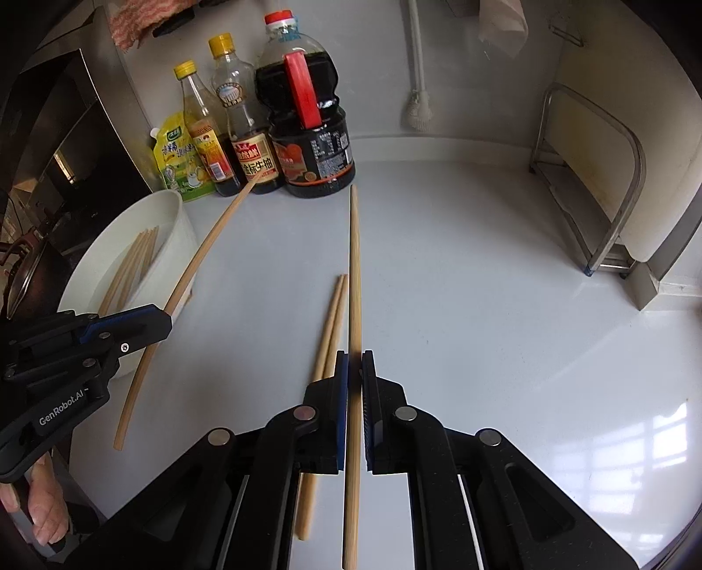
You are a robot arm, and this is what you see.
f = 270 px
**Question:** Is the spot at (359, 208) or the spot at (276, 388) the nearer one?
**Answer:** The spot at (276, 388)

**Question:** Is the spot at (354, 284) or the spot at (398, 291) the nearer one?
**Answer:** The spot at (354, 284)

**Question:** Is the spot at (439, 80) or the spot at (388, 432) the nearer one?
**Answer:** The spot at (388, 432)

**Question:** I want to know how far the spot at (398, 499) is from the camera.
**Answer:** 0.151 metres

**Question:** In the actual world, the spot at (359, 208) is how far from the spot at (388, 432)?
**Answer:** 0.288 metres

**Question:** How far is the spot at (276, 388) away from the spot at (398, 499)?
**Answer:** 0.132 metres

